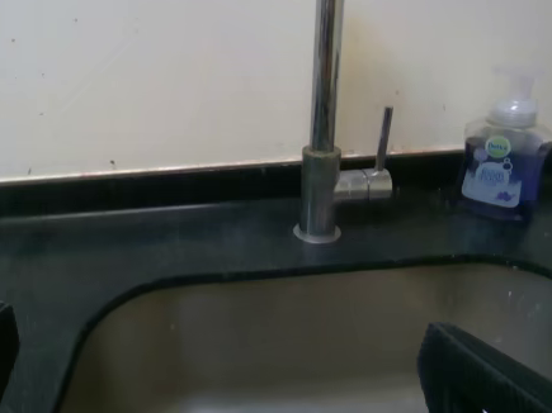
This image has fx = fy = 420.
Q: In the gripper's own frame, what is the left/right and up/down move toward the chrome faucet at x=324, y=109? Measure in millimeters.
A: right: 98 millimeters and down: 48 millimeters
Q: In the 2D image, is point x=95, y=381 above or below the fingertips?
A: below
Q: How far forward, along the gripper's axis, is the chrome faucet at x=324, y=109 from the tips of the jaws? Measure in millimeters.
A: 329 millimeters
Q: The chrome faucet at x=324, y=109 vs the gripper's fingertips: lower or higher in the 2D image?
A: higher
